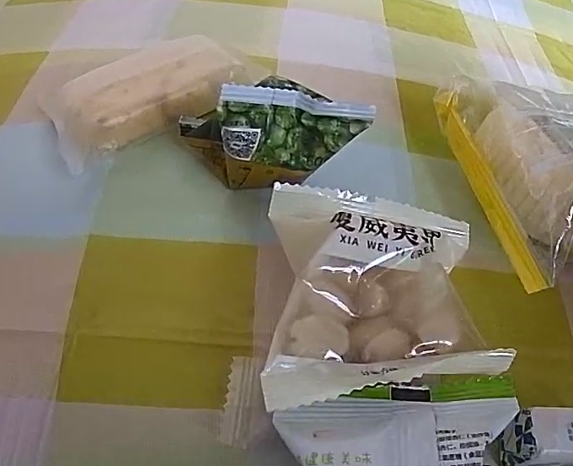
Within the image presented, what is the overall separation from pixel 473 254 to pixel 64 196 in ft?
0.490

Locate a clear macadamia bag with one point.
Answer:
(371,292)

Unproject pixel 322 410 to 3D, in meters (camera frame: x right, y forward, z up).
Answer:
(0.007, 0.110, -0.039)

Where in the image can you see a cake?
(555, 165)

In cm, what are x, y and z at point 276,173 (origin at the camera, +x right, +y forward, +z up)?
(-0.4, 17.1, 2.0)

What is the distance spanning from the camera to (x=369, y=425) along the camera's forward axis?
105 mm

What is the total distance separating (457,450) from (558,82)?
0.270 m

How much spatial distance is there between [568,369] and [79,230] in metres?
0.174

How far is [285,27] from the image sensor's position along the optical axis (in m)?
0.262

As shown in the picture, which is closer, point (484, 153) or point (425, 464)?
point (425, 464)

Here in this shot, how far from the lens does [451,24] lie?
301 mm

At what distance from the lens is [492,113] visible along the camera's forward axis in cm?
18.0

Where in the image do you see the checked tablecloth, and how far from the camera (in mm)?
(58, 317), 146 mm

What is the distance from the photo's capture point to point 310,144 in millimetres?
167

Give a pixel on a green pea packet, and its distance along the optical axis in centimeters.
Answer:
[270, 130], 15.9 centimeters

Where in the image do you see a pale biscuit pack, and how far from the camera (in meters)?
(136, 89), 0.189 meters

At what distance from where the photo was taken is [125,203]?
17.4 cm

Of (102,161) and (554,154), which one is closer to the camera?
(554,154)

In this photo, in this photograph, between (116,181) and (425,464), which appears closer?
(425,464)

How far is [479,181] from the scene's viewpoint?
0.177 m

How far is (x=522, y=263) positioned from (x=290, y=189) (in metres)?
0.078

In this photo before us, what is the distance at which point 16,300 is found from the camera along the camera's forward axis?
14.7cm
